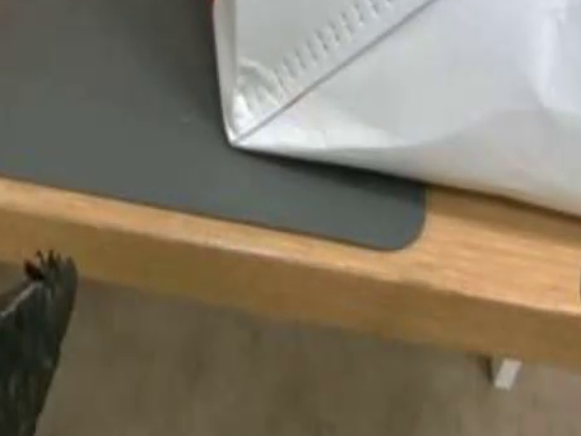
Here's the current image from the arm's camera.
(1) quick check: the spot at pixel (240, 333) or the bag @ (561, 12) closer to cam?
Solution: the bag @ (561, 12)
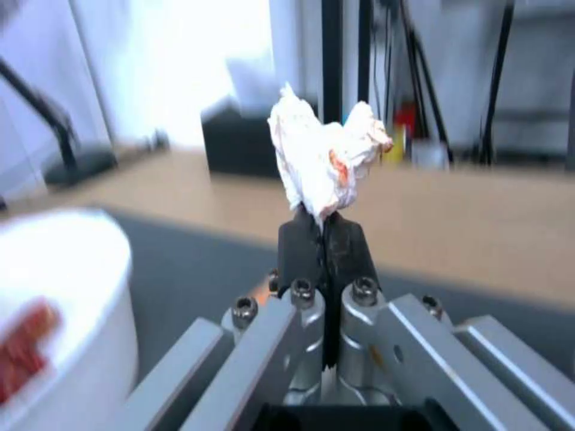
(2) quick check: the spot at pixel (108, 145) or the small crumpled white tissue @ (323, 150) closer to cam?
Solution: the small crumpled white tissue @ (323, 150)
